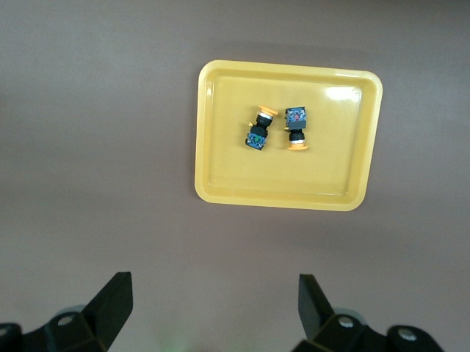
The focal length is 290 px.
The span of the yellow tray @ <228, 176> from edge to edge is 33.3 centimeters.
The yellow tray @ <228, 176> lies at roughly 57.3 centimeters from the camera.
